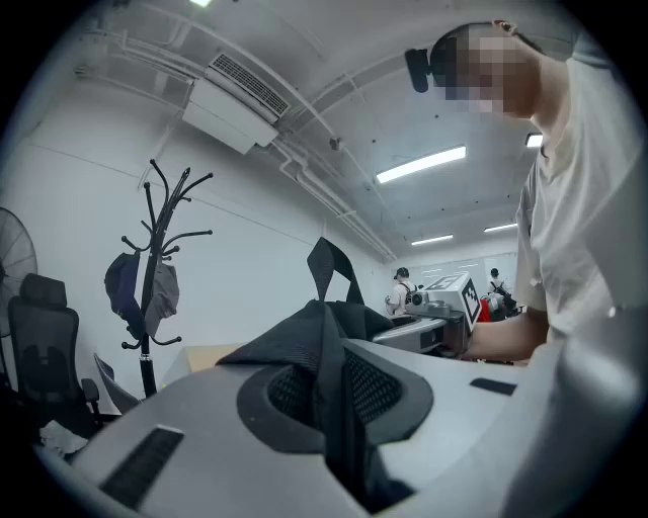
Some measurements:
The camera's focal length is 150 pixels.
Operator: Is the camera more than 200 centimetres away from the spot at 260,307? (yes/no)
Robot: no
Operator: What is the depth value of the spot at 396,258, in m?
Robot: approximately 5.291 metres
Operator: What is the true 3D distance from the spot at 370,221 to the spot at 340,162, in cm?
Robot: approximately 195.8 centimetres
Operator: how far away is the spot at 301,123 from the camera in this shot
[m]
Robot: approximately 1.640 metres
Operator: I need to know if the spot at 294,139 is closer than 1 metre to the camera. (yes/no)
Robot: no
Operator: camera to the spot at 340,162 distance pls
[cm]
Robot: approximately 260.9 centimetres
